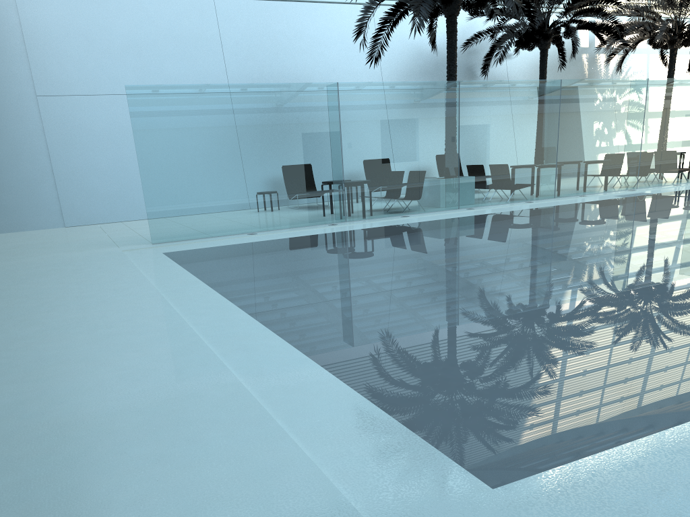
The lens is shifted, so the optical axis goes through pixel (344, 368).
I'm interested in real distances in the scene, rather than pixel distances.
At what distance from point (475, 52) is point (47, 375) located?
2027cm

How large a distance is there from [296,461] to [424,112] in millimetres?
11372

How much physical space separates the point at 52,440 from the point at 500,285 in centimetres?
448

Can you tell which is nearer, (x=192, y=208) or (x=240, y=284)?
(x=240, y=284)

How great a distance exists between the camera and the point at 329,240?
10060 mm

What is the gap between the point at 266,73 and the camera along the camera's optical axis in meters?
17.2

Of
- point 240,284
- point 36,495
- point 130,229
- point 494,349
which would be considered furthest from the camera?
point 130,229

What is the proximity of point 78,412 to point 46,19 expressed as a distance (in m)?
15.8

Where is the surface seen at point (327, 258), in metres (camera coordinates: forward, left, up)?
(8.28, 0.25, 1.54)

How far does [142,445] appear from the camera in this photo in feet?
9.67

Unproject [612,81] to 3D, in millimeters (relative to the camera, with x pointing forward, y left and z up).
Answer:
(14167, -6459, 6902)

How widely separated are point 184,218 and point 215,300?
5.37m

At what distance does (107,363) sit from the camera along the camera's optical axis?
4.25 metres

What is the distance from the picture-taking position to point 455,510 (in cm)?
230

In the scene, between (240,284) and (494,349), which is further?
(240,284)

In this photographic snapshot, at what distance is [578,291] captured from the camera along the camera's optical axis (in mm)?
5561

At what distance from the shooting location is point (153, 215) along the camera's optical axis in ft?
34.8

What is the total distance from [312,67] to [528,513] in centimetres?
1827

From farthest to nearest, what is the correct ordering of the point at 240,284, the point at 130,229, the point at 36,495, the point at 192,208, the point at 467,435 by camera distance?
1. the point at 130,229
2. the point at 192,208
3. the point at 240,284
4. the point at 467,435
5. the point at 36,495

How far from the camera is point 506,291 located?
574 centimetres

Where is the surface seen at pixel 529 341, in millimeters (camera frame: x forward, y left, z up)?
(4251, -1339, 189)

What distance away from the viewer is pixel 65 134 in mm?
15178

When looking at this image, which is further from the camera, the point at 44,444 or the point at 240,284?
the point at 240,284
